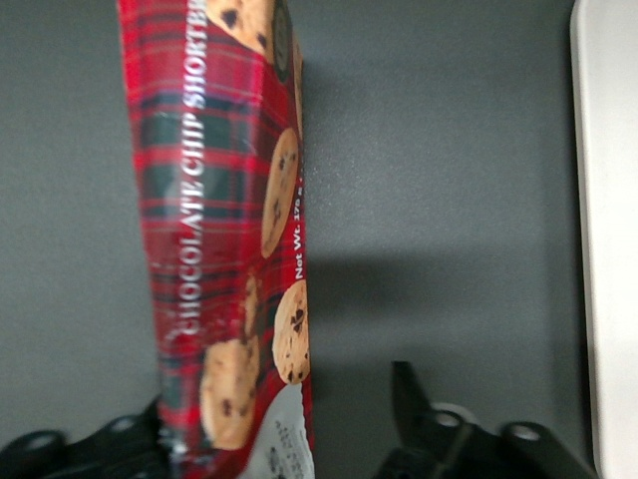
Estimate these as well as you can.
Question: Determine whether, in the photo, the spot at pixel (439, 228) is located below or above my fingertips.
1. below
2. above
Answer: 2.

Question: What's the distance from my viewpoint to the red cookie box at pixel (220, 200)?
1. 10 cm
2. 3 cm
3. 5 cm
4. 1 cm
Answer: 1.

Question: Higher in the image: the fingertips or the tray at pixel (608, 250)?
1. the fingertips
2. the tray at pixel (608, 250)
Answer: 2.

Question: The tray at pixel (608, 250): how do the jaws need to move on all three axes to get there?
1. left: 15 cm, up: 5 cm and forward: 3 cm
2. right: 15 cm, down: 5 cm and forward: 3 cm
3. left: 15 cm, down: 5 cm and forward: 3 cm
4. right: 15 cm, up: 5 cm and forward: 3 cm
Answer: 4.

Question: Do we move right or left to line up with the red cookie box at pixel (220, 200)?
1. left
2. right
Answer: 1.

